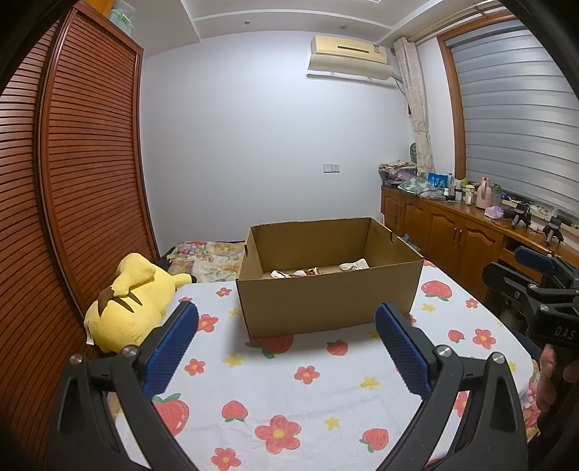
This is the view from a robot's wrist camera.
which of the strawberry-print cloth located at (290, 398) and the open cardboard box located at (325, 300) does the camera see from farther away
The open cardboard box.
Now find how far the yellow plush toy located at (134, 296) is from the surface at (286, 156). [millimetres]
Around 1830 mm.
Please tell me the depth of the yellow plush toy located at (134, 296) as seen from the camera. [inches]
Around 21.7 in.
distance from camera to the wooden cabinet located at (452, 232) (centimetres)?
Around 128.0 cm.
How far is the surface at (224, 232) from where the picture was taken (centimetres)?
Around 221.1 cm.
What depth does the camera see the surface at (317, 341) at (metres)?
Around 0.337 m.
